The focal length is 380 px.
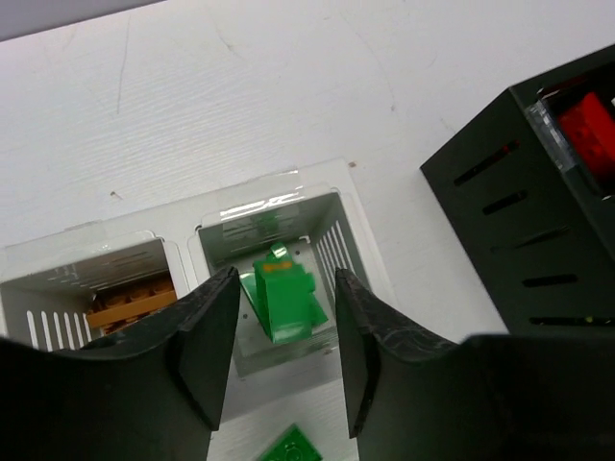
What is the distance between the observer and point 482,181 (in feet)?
0.925

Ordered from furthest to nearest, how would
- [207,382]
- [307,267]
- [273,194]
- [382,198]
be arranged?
[382,198] > [307,267] > [273,194] > [207,382]

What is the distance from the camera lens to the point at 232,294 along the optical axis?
139 millimetres

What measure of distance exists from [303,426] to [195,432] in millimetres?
224

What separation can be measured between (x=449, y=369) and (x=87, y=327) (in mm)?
255

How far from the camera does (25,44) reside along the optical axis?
32.9 cm

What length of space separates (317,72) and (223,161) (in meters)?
0.128

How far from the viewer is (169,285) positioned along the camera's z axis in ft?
0.853

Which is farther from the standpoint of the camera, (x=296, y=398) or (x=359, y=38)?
(x=359, y=38)

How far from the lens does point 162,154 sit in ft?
1.064

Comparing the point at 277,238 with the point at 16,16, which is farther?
the point at 16,16

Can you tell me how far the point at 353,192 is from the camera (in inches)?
7.87

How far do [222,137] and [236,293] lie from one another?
218 millimetres

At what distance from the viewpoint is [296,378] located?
17.6cm

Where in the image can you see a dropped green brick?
(279,300)

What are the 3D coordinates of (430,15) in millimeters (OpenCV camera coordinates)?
(138, -230, 394)

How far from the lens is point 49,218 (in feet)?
0.987

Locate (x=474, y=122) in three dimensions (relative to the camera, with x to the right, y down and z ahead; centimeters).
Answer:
(12.3, -7.9, 26.5)
